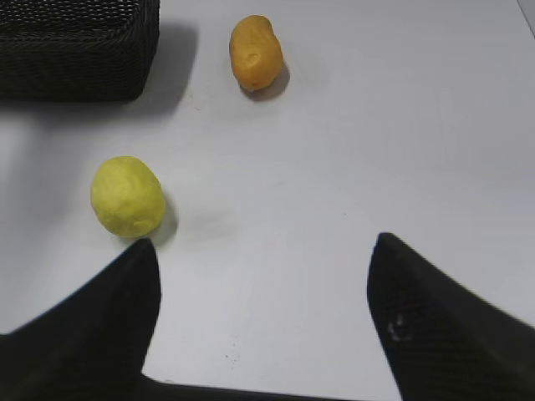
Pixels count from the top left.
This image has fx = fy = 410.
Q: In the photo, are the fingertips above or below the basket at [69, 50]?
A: Below
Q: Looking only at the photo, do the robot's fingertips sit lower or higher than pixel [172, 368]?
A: Higher
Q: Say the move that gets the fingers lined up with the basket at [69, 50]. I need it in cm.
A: Left: 20.3 cm and up: 2.1 cm
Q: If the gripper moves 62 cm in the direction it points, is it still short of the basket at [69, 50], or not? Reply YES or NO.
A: NO
